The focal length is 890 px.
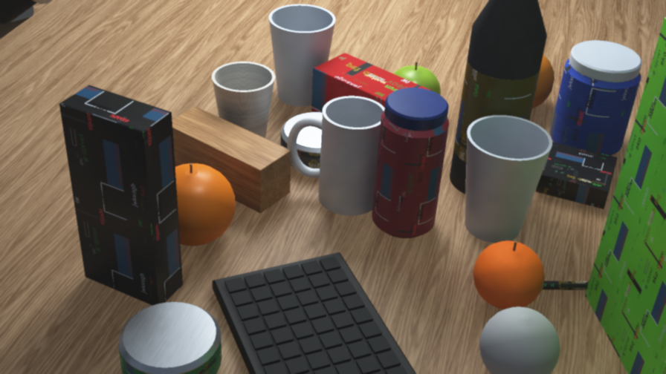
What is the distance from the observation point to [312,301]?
0.813 meters

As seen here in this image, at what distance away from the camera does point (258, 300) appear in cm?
81.1

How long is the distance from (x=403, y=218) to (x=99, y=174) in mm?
307

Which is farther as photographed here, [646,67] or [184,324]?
[646,67]

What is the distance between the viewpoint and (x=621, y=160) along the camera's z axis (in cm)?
106.4

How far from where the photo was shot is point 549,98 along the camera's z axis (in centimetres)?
118.0

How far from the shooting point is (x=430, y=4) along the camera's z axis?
1.410 metres

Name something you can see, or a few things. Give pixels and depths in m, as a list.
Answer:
- box (124,192): 0.758 m
- jar (409,162): 0.860 m
- cup (244,103): 0.995 m
- can (171,340): 0.739 m

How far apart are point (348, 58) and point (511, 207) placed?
1.028 feet

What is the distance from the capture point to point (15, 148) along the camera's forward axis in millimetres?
1024

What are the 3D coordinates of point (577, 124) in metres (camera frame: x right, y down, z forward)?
(0.285, -0.073, 1.040)

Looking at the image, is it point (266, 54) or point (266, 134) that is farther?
point (266, 54)

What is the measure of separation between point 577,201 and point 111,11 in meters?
0.750

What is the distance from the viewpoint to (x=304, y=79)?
110.4cm

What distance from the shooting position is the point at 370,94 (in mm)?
1025

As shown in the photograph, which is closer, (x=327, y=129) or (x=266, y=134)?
(x=327, y=129)

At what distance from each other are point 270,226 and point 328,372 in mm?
225

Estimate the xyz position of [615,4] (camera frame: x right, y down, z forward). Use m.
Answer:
(0.458, -0.296, 1.445)
